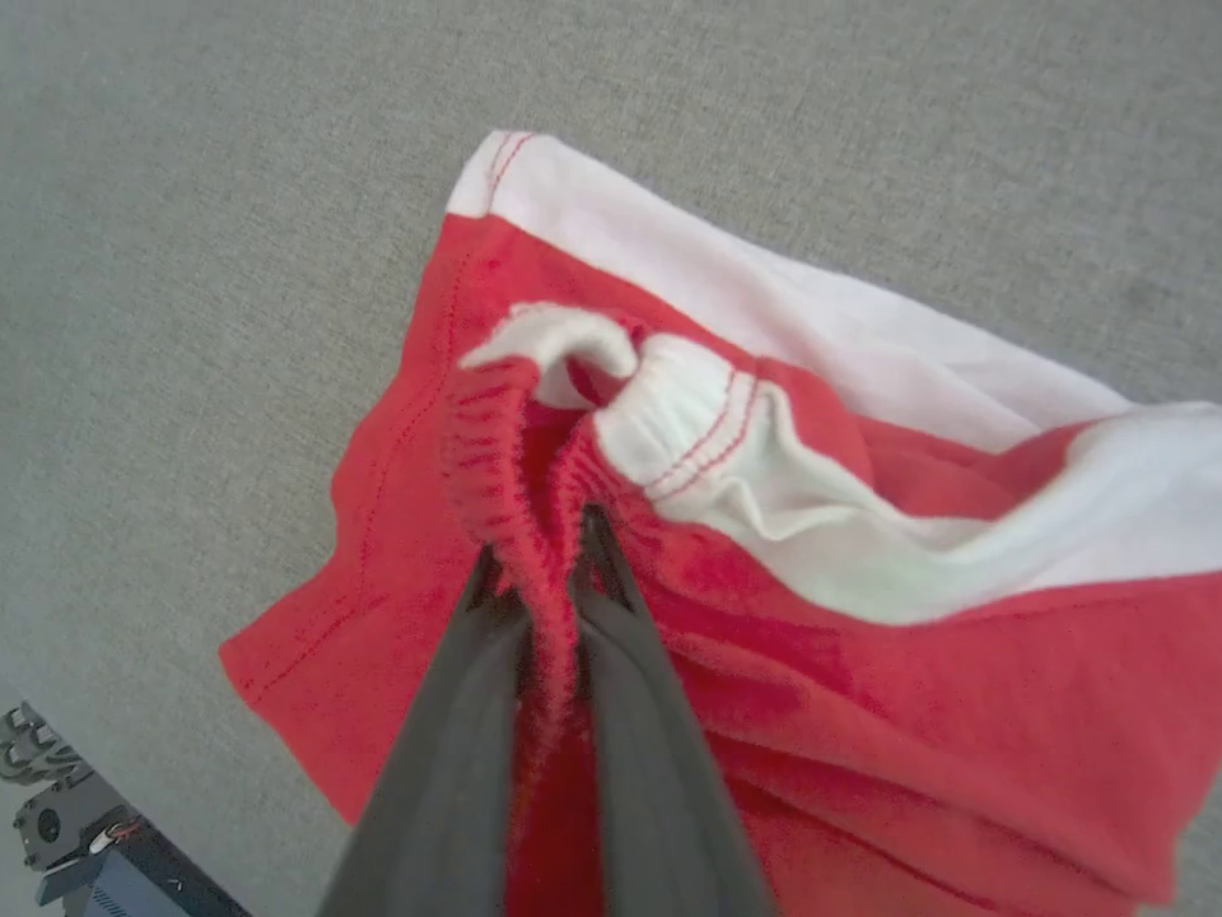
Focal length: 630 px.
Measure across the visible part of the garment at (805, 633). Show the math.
Actual size ≈ 19.1 cm
Edges: (347, 450), (1204, 793)
Apparent size = sqrt((1204 - 347)^2 + (793 - 450)^2) = 923 px
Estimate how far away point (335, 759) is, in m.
0.155
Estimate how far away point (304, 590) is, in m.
0.166
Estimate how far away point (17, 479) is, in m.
0.221
